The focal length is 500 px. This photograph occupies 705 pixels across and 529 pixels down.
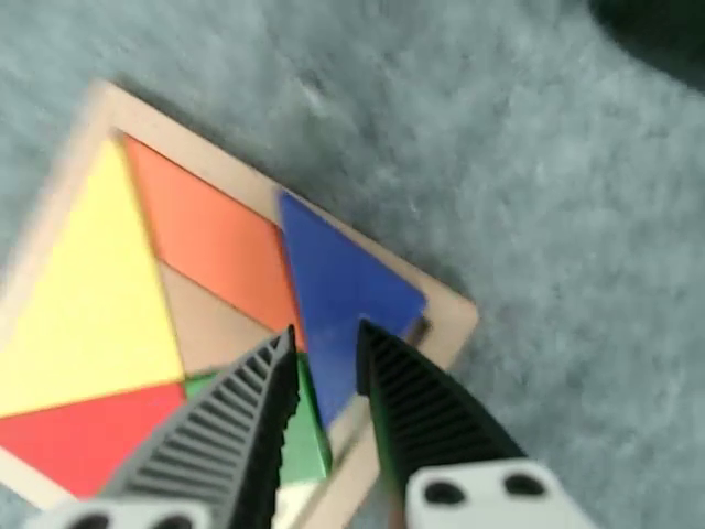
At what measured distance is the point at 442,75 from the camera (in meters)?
0.136

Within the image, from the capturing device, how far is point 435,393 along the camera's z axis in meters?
0.100

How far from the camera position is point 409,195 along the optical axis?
141mm

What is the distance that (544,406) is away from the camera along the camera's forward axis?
0.470ft

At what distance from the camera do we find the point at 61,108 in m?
0.148

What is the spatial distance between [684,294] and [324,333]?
0.325 feet

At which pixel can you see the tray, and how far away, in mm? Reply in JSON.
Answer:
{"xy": [451, 323], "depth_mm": 138}

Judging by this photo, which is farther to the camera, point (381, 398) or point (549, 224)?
point (549, 224)

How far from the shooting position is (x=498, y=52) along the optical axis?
134 mm

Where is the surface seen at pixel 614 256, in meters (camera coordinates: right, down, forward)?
(0.072, -0.003, 0.137)

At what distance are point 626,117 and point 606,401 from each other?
7.8cm

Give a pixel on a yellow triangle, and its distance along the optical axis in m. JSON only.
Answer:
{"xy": [95, 298], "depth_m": 0.144}

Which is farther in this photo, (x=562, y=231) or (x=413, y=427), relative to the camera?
(x=562, y=231)

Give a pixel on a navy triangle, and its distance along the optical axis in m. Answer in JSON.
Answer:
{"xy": [336, 277], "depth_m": 0.133}

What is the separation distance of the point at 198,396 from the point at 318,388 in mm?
48

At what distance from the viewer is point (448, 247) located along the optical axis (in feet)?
0.462

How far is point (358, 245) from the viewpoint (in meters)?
0.135

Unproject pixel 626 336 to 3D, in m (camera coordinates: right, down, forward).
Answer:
(0.076, 0.019, 0.139)

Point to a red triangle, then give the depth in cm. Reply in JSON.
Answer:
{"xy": [84, 435], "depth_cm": 14.9}

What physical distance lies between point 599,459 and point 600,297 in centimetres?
4.7
